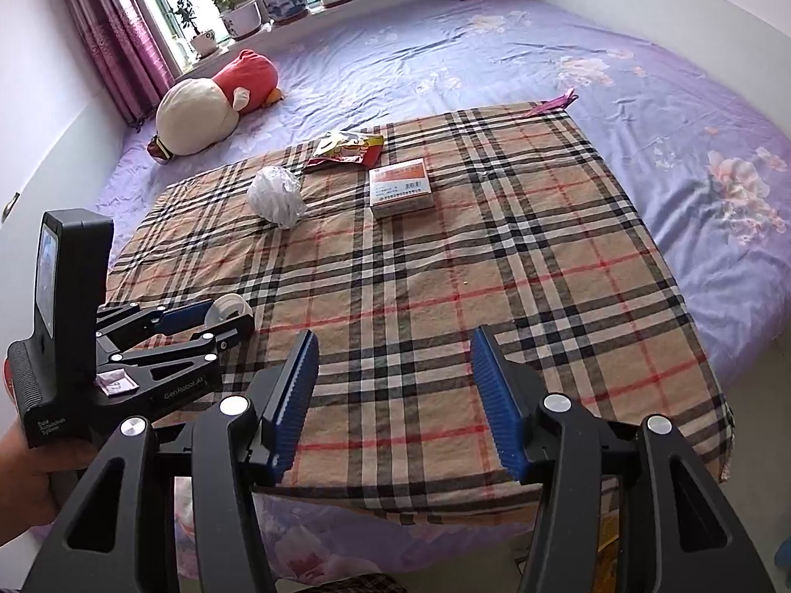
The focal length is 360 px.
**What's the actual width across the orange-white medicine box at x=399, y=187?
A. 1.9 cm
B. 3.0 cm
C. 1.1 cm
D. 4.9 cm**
D.

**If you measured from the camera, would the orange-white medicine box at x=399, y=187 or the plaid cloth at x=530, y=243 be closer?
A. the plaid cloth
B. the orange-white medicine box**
A.

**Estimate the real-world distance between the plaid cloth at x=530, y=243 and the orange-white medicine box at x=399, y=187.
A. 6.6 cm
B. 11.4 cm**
B.

